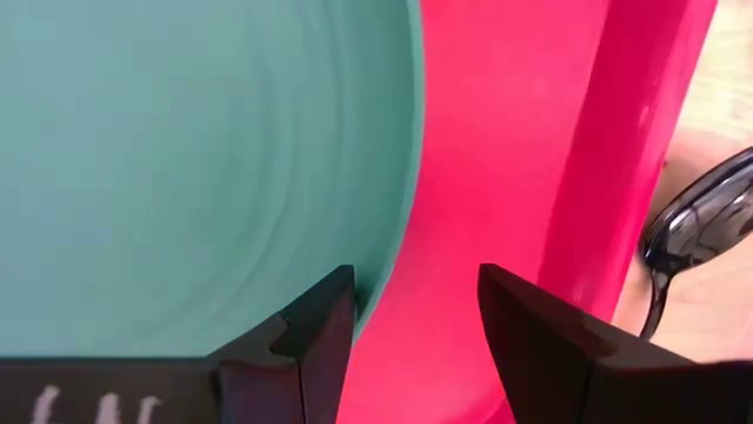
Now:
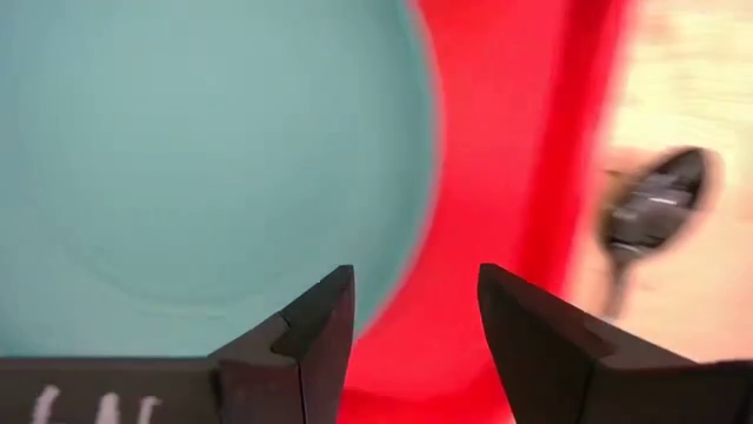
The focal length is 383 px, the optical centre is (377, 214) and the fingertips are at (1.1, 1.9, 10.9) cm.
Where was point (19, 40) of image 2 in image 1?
out of view
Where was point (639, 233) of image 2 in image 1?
[693, 243]
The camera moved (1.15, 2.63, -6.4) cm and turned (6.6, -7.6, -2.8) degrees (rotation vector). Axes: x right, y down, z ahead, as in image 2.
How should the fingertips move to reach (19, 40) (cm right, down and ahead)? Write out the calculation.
Match in image 1: out of view, so can't triangulate
Depth ≈ 19.2 cm
Right of the camera ≈ -18.2 cm
Down from the camera ≈ -8.8 cm
From the fingertips = (right, down, depth) − fingertips = (-18.2, -8.8, 19.2) − (1.1, 1.9, 10.9) = (-19.3, -10.7, 8.3) cm
Between the fingers? no
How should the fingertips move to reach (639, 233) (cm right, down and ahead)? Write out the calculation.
Match in image 1: (693, 243)
Lens distortion: small
Without the rotation = (693, 243) rotated by (-6.6, 7.6, 2.8) degrees = (794, 314)
Parallax in x = 794 − 639 = 155 px
Pixels from centre = 794 − 377 = 417 px
Depth = (focal length × move right − pixels from centre × move ahead) / parallax = (383 × 1.15 − 417 × (-6.4)) / 155 = (440.45 − (-2668.8)) / 155 = 3109.25 / 155 = 20.1 cm
Right of the camera ≈ 13.9 cm
Down from the camera ≈ 1.0 cm
From the fingertips = (right, down, depth) − fingertips = (13.9, 1.0, 20.1) − (1.1, 1.9, 10.9) = (12.8, -0.9, 9.2) cm
Between the fingers? no
